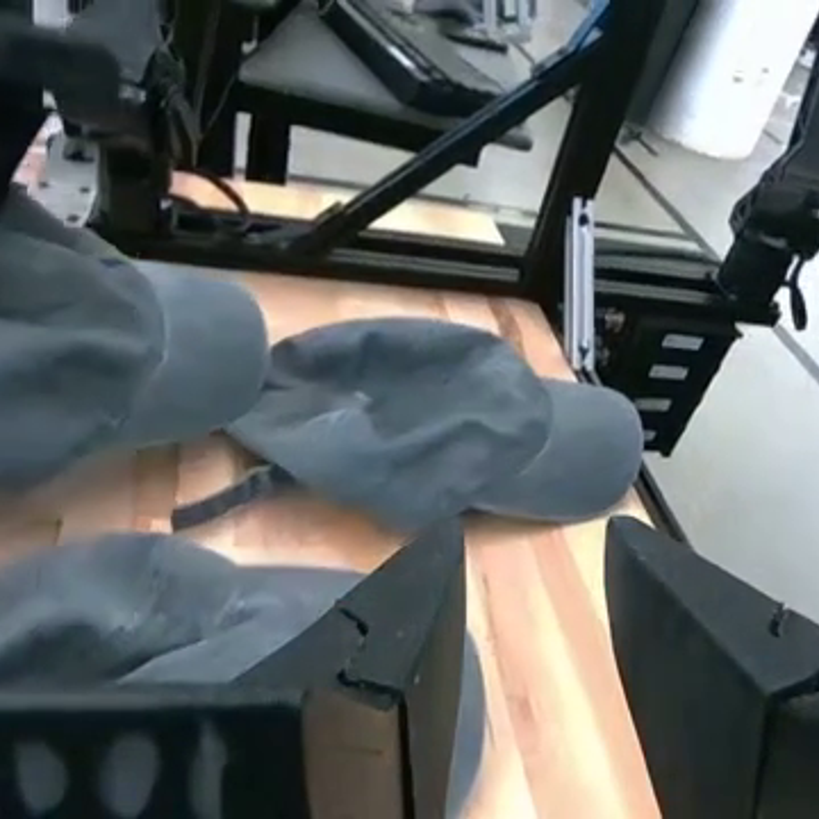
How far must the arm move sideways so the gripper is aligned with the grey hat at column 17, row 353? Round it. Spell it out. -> Twenty-two centimetres to the left.
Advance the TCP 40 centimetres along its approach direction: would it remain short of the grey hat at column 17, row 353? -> No.
